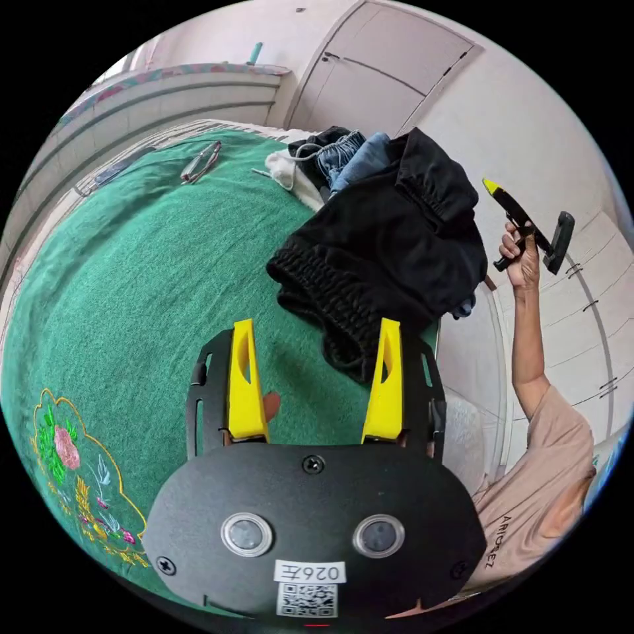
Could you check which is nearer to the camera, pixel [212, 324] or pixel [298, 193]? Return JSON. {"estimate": "pixel [212, 324]"}
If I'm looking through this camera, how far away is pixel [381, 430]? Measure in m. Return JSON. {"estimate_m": 0.062}
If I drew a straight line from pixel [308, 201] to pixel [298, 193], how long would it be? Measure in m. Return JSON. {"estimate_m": 0.028}
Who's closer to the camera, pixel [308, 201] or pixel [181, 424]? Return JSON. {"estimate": "pixel [181, 424]"}
